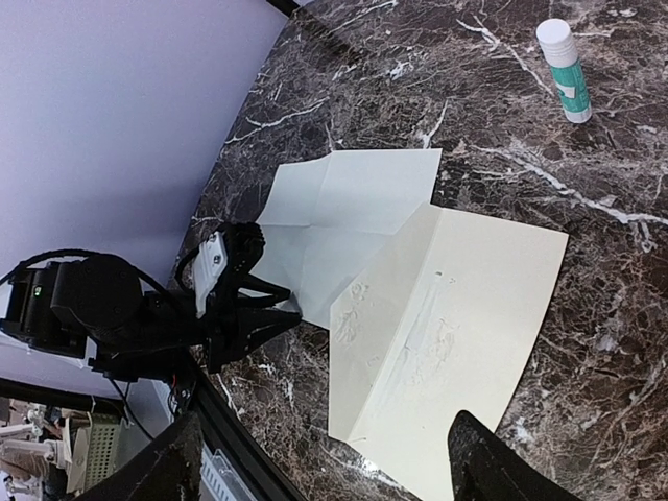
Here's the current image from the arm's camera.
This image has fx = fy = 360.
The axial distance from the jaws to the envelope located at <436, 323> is 15 centimetres.
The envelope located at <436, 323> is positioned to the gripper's right.
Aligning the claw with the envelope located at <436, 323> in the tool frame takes 8 centimetres to the right and 7 centimetres down.
